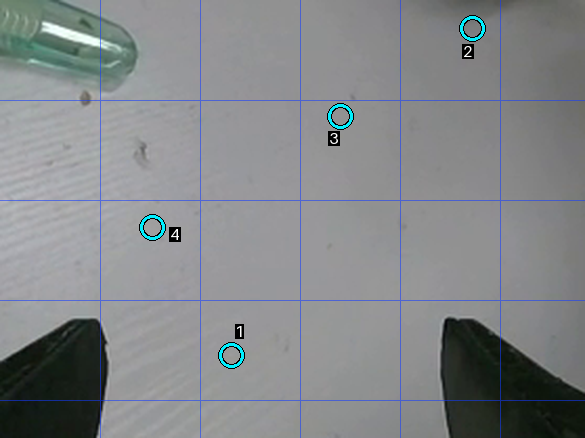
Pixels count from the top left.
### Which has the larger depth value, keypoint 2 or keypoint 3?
keypoint 2

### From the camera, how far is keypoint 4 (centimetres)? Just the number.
29.1

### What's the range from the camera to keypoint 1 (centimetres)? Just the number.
29.1

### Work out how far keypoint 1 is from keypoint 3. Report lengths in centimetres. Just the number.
12.2

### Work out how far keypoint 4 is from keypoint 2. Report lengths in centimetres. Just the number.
22.4

